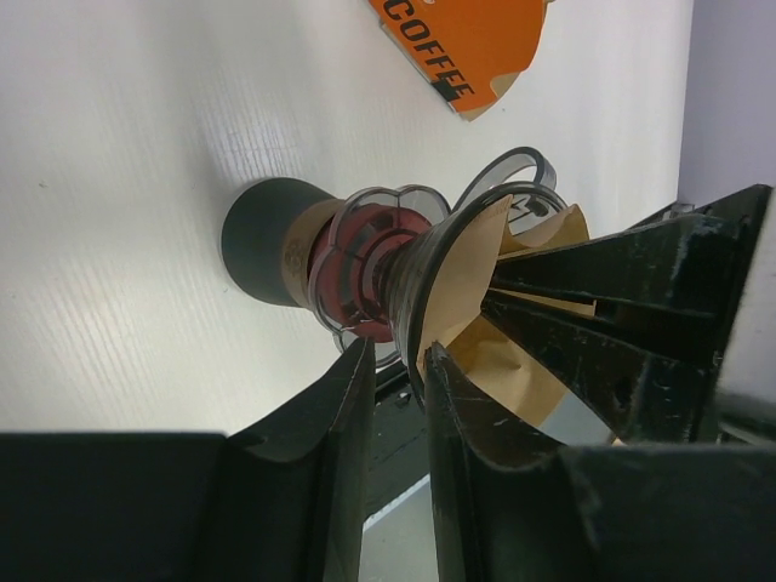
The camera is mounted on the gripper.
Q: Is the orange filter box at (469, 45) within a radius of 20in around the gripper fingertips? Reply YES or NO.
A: YES.
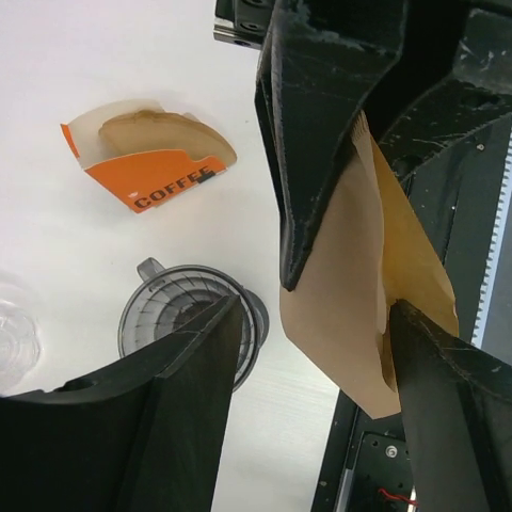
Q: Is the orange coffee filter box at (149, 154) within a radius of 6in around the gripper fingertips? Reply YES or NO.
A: NO.
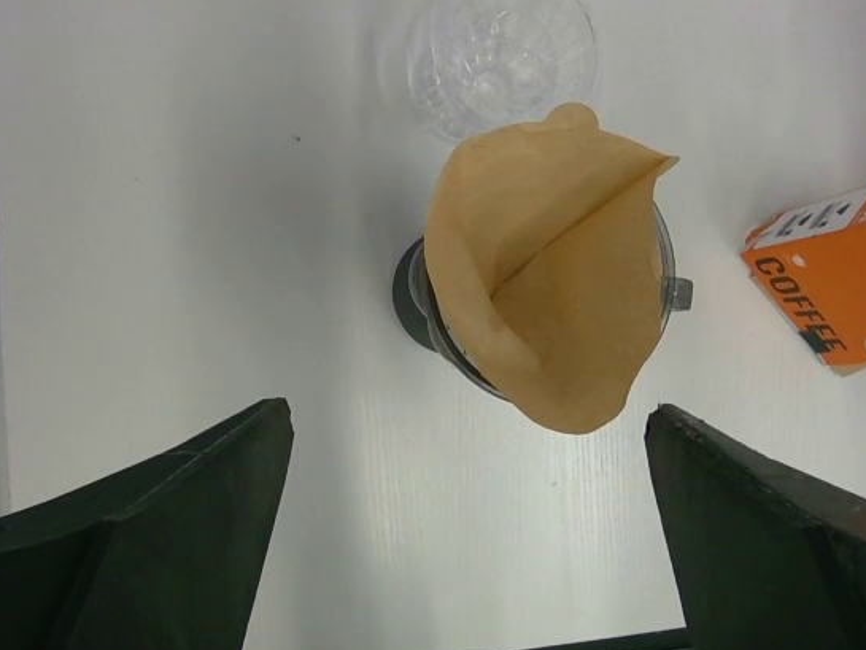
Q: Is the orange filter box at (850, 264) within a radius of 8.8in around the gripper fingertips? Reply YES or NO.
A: NO.
